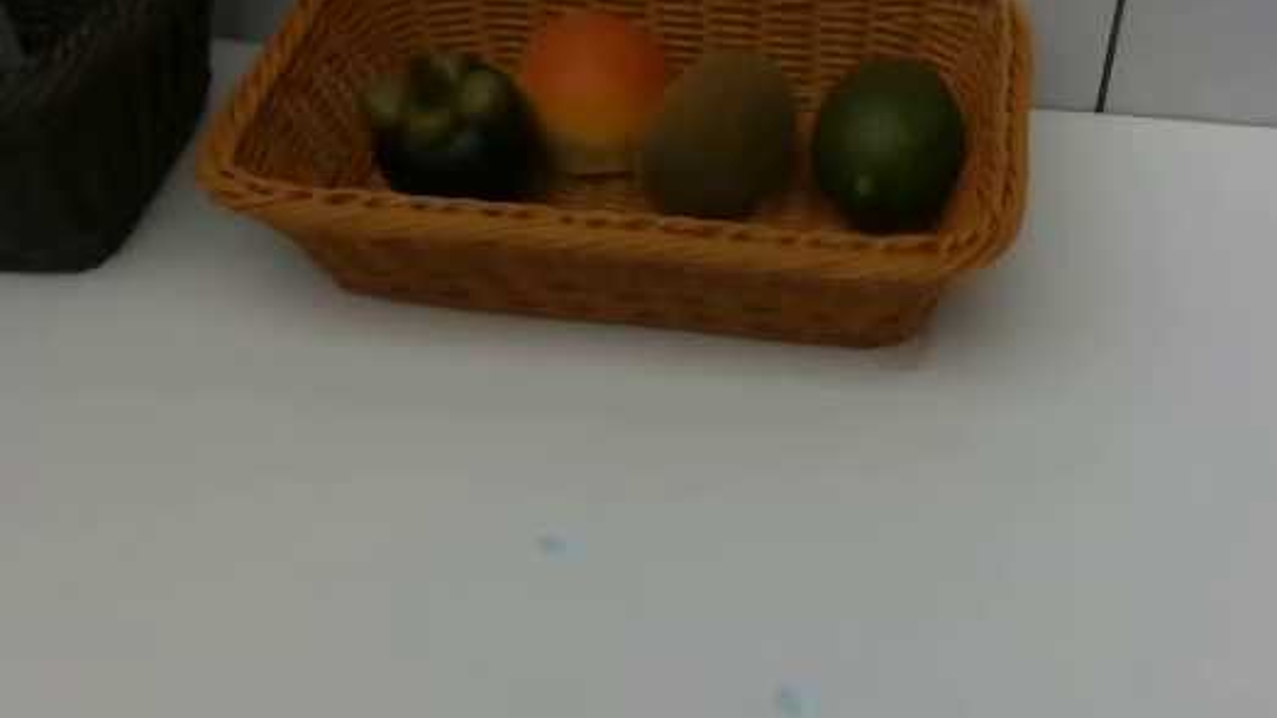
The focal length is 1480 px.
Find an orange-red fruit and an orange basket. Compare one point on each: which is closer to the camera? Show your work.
Orange-red fruit: at (594, 79), depth ≈ 60.4 cm
Orange basket: at (589, 255), depth ≈ 52.1 cm
Compare the depths: 52.1 < 60.4
Answer: orange basket
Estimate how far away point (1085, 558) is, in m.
0.507
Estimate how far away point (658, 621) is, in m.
0.483
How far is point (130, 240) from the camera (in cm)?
60.7
